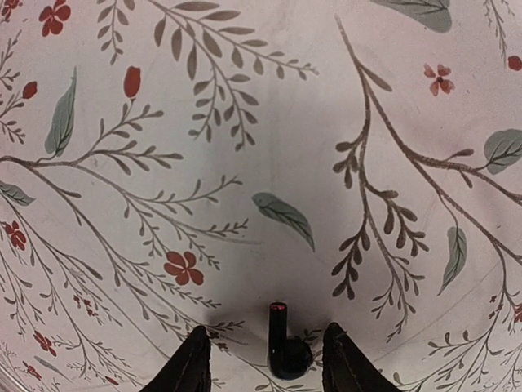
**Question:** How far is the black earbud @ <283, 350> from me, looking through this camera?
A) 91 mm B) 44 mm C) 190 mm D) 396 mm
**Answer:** A

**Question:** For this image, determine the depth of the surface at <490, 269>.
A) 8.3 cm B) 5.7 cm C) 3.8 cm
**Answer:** A

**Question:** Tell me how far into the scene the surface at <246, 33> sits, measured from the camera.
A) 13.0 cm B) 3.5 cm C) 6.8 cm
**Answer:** C

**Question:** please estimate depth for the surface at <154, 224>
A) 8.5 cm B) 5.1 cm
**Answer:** A

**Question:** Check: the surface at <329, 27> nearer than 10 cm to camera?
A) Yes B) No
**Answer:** A

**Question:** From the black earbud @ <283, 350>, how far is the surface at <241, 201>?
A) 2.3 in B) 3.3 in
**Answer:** A

